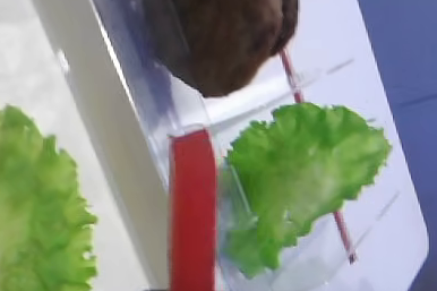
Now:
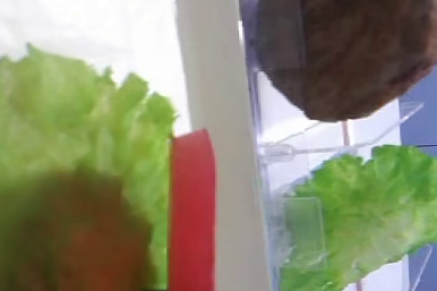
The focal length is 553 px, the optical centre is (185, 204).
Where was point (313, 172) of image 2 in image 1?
[232, 143]
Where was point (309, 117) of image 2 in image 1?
[205, 96]
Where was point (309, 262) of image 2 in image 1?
[247, 223]
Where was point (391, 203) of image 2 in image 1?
[301, 156]
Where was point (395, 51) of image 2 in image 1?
[244, 26]
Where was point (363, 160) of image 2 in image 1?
[267, 123]
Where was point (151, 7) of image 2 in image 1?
[24, 39]
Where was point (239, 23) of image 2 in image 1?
[103, 34]
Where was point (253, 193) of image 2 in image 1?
[151, 169]
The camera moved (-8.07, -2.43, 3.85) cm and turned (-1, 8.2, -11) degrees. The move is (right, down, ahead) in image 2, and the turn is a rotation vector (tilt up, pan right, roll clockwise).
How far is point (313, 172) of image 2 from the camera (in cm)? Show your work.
In image 1: (232, 143)
Lens distortion: small
Corrected for the turn = (232, 143) rotated by (1, -8.2, 11) degrees = (165, 136)
Shift in x = 165 - 313 = -148 px
Pixels from centre = 165 - 185 = -20 px
Depth = (focal length * move right - pixels from centre * move ahead) / shift = (553 * (-8.07) - (-20) * 3.85) / (-148) = (-4462.71 - (-77)) / (-148) = -4385.71 / (-148) = 29.6 cm
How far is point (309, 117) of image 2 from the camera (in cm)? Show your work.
In image 1: (205, 96)
Lens distortion: small
Corrected for the turn = (205, 96) rotated by (1, -8.2, 11) degrees = (147, 84)
Shift in x = 147 - 309 = -162 px
Pixels from centre = 147 - 185 = -38 px
Depth = (focal length * move right - pixels from centre * move ahead) / shift = (553 * (-8.07) - (-38) * 3.85) / (-162) = (-4462.71 - (-146.3)) / (-162) = -4316.41 / (-162) = 26.6 cm
